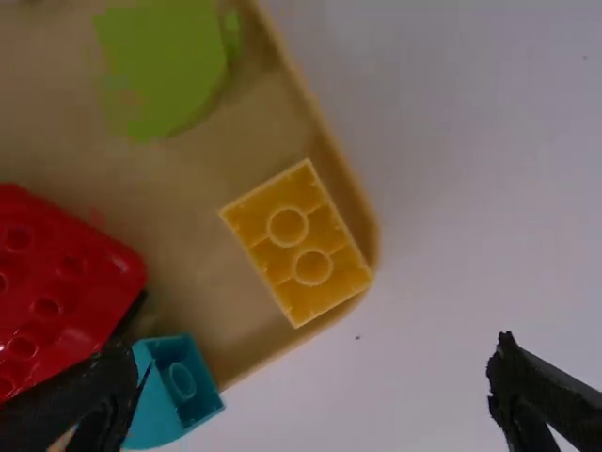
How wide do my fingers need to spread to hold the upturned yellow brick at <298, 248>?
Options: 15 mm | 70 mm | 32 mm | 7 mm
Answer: 32 mm
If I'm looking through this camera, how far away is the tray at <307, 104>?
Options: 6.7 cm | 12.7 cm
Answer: 12.7 cm
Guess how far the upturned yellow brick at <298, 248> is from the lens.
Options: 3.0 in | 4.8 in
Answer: 4.8 in
